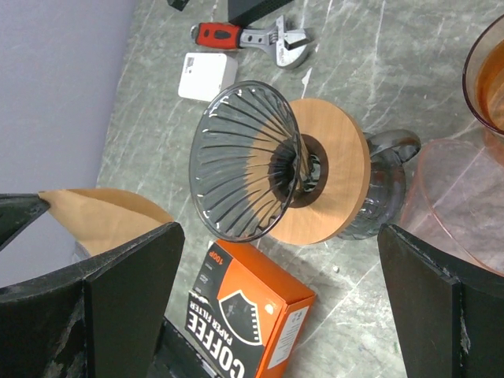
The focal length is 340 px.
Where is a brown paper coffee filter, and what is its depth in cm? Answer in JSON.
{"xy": [107, 216], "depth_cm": 34.4}
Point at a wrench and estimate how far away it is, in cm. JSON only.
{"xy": [283, 43], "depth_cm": 42.2}
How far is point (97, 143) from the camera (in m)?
0.755
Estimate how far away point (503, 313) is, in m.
0.062
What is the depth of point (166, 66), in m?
0.614
